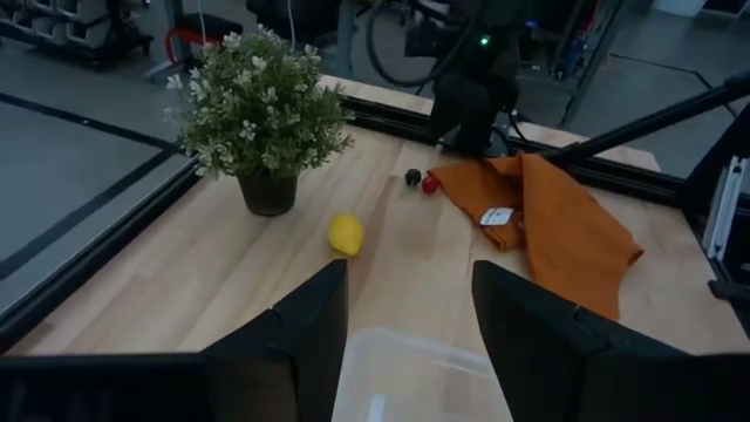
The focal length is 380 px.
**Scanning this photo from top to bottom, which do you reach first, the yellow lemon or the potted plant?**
The potted plant.

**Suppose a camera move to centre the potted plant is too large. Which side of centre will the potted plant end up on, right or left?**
Right.

